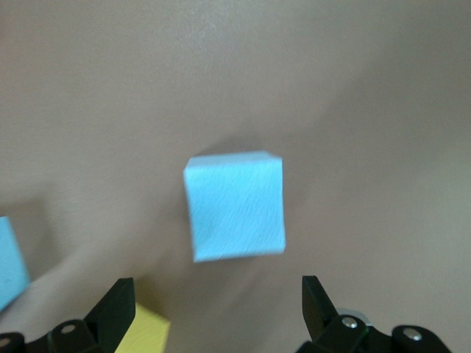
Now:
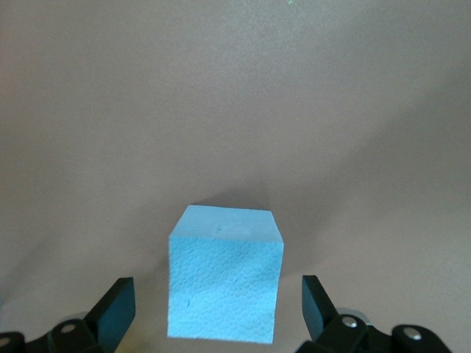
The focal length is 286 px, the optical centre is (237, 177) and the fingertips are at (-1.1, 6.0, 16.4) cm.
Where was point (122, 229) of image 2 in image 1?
[133, 188]
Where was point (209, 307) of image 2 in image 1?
[227, 227]
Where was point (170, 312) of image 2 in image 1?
[194, 238]
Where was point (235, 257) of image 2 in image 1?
[242, 180]
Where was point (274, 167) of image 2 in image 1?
[261, 113]
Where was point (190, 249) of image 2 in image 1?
[204, 178]
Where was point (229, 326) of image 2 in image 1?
[247, 240]
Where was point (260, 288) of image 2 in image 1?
[268, 203]
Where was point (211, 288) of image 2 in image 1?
[227, 210]
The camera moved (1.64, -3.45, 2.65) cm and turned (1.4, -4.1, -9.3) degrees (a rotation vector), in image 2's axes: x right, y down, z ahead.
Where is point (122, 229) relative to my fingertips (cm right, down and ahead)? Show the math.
Match in image 1: (133, 188)
Lens distortion: small
Without the rotation = (133, 188) rotated by (-1.4, 4.1, 9.3) degrees = (155, 180)
Parallax in y = 180 - 229 = -49 px
Pixels from centre = 180 - 177 = 3 px
Depth = (focal length × move down - pixels from centre × move ahead) / parallax = (286 × (-3.45) - 3 × 2.65) / (-49) = (-986.7 - 7.95) / (-49) = -994.65 / (-49) = 20.3 cm
Right of the camera = (x - centre x) × depth / focal length = (122 - 237) × 20.3 / 286 = -8.2 cm
Down from the camera = (y - centre y) × depth / focal length = (229 - 177) × 20.3 / 286 = 3.7 cm
Offset = (right, down, depth) - fingertips = (-8.2, 3.7, 20.3) - (-1.1, 6.0, 16.4) = (-7.1, -2.3, 3.9) cm
Between the fingers? no
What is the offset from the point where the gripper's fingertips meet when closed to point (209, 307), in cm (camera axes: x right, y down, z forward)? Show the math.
Match in image 1: (227, 227)
Lens distortion: small
Without the rotation = (227, 227) rotated by (-1.4, 4.1, 9.3) degrees = (239, 234)
Parallax in y = 234 - 307 = -73 px
Pixels from centre = 234 - 177 = 57 px
Depth = (focal length × move down - pixels from centre × move ahead) / parallax = (286 × (-3.45) - 57 × 2.65) / (-73) = (-986.7 - 151.05) / (-73) = -1137.75 / (-73) = 15.6 cm
Right of the camera = (x - centre x) × depth / focal length = (209 - 237) × 15.6 / 286 = -1.5 cm
Down from the camera = (y - centre y) × depth / focal length = (307 - 177) × 15.6 / 286 = 7.1 cm
Offset = (right, down, depth) - fingertips = (-1.5, 7.1, 15.6) - (-1.1, 6.0, 16.4) = (-0.4, 1.1, -0.8) cm
Between the fingers? maybe
